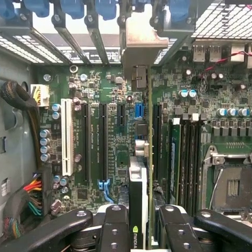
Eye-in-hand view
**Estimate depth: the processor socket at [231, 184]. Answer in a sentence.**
The camera depth at the processor socket at [231, 184] is 24.6 centimetres.

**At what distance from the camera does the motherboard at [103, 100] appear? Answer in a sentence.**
Measured from the camera, the motherboard at [103, 100] is 23.9 centimetres away.

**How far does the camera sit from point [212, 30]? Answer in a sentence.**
From where the picture was taken, point [212, 30] is about 18.0 centimetres away.

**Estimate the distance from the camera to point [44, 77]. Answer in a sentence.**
From where the picture was taken, point [44, 77] is about 23.6 centimetres away.

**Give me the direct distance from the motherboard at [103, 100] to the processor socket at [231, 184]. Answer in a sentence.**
The Euclidean distance from the motherboard at [103, 100] to the processor socket at [231, 184] measures 18.3 centimetres.

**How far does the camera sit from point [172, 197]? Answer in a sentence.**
The estimated depth of point [172, 197] from the camera is 24.1 centimetres.

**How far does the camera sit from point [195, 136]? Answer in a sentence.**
The camera is separated from point [195, 136] by 23.9 centimetres.

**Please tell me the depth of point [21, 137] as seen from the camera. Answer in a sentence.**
From the look of it, point [21, 137] is 21.5 centimetres from the camera.

